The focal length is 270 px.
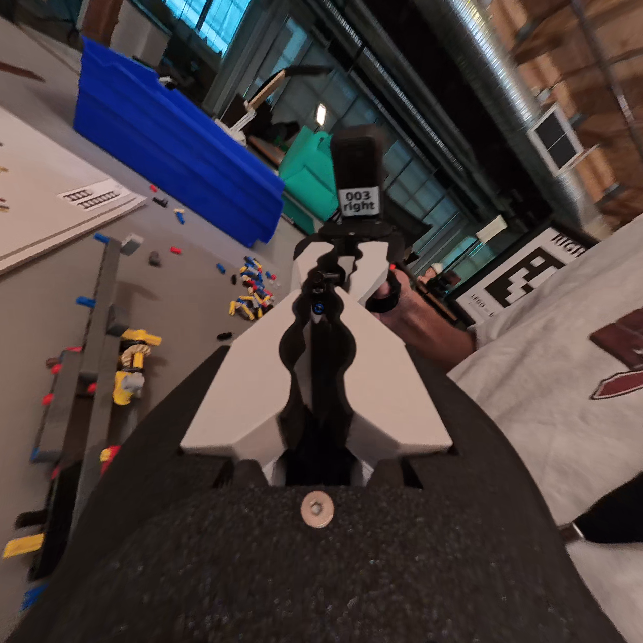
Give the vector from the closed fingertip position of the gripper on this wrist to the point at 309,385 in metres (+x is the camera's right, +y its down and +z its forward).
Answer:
(-0.013, 0.087, 0.153)

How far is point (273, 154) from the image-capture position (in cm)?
255.3

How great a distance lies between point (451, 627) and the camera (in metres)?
0.038

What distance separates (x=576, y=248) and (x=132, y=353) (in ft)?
2.738

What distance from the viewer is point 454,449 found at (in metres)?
0.064

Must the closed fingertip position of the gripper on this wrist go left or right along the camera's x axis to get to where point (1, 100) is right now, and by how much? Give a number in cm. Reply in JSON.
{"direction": "left", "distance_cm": 35.0}

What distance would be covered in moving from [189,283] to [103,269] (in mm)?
105

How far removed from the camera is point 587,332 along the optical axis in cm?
21.3

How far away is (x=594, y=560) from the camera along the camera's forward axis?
0.476 feet

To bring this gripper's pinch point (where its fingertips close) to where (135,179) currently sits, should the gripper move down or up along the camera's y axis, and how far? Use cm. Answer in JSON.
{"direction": "up", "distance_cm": 18.1}

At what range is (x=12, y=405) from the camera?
131mm

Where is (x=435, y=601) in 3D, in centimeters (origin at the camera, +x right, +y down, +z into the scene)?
(1.7, 4.1, 4.0)

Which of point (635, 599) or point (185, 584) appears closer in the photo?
point (185, 584)

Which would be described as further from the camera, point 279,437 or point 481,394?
point 481,394

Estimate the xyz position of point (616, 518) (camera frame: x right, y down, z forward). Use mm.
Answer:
(160, 107, 147)

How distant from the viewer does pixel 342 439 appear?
24.3 cm

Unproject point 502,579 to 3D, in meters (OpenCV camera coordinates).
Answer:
(0.028, 0.040, 0.042)

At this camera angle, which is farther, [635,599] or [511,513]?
[635,599]

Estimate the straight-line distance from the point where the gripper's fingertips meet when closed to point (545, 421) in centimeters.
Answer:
18.6

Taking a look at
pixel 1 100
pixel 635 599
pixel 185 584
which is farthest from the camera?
pixel 1 100

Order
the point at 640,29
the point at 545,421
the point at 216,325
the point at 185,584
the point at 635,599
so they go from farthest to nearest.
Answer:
the point at 640,29
the point at 216,325
the point at 545,421
the point at 635,599
the point at 185,584

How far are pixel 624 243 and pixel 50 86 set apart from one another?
0.751 m

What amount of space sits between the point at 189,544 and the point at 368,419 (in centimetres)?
4.4

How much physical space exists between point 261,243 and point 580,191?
4.679 m

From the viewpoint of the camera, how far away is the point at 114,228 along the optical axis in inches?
10.73

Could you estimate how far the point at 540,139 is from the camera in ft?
9.835

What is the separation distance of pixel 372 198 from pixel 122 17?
5430 millimetres
